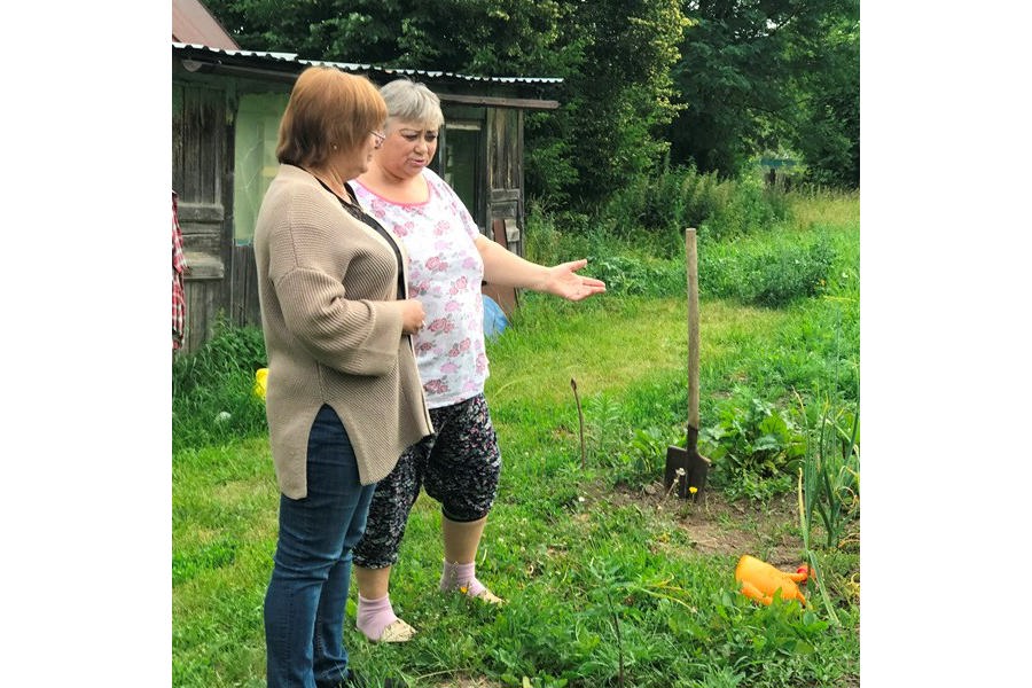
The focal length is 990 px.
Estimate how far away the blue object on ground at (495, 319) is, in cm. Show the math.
Opposite edges: (487, 294), (489, 339)
Real span ≈ 35.9 cm
Apparent span = √((489 - 487)² + (339 - 294)²) = 45 px
Distance = focal length · real span / apparent span = 990 · 35.9 / 45 = 789.8 cm
